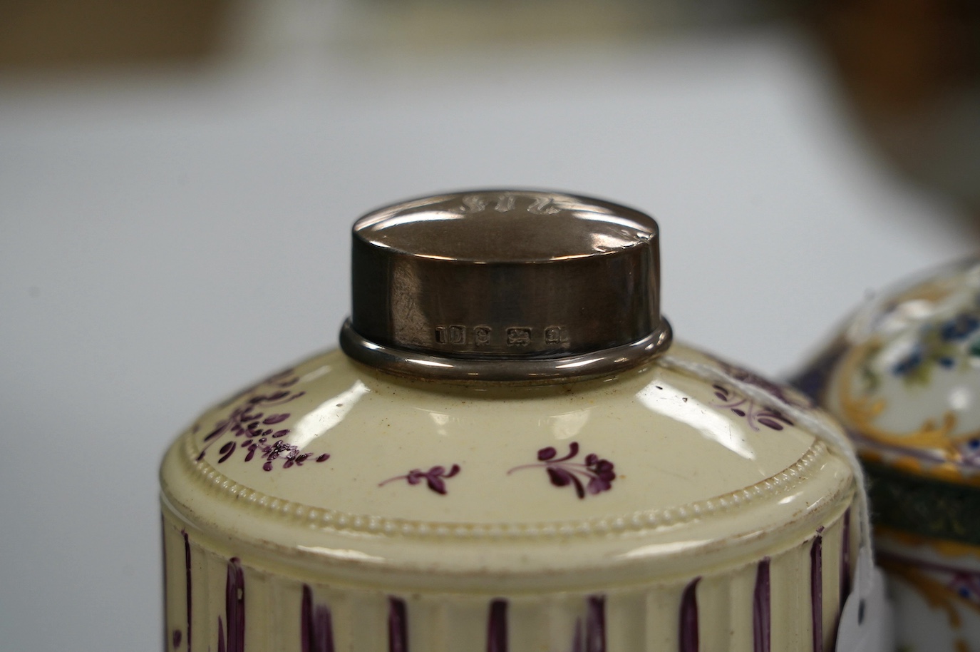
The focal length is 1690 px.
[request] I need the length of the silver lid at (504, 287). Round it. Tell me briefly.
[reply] Approximately 4 centimeters.
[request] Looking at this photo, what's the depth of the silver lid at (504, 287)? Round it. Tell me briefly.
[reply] 21 centimeters.
